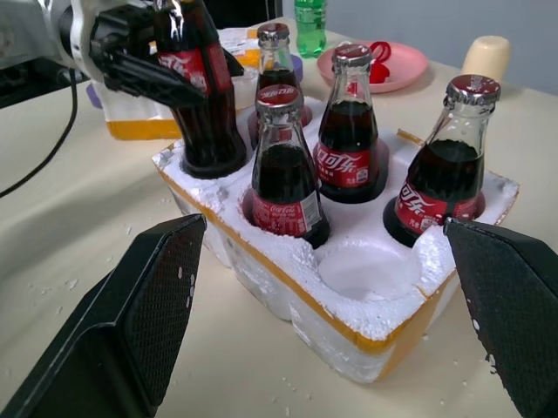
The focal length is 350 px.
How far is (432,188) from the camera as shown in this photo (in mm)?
229

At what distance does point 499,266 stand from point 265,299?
0.23 m

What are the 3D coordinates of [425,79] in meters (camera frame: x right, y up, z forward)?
(0.265, 0.228, 0.600)

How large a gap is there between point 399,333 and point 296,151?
12.2cm

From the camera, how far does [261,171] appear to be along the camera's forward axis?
0.23 metres

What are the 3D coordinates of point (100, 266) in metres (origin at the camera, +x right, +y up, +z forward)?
(-0.184, -0.061, 0.359)

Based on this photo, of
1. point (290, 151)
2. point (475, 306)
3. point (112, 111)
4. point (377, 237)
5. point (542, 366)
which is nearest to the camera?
point (542, 366)

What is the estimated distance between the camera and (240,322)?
0.30m

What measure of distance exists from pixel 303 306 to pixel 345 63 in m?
0.17

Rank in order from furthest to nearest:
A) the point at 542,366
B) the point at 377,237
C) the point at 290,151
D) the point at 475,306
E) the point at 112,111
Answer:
the point at 112,111 > the point at 377,237 > the point at 290,151 > the point at 475,306 > the point at 542,366

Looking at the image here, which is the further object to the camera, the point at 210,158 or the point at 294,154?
the point at 210,158

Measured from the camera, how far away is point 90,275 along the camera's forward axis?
351 mm

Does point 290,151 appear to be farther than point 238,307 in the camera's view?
No

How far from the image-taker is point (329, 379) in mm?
259

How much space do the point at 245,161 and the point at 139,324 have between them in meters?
0.25

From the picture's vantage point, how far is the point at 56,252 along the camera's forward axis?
378 mm

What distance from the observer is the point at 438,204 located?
231mm

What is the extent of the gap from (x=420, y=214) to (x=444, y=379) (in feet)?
0.41

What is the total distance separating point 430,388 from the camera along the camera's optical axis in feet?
0.81

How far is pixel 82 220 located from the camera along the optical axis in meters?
0.41

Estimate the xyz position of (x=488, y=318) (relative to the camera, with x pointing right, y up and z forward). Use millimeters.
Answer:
(50, -26, 80)

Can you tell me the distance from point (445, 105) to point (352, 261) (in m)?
0.12

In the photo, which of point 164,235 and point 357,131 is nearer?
point 164,235
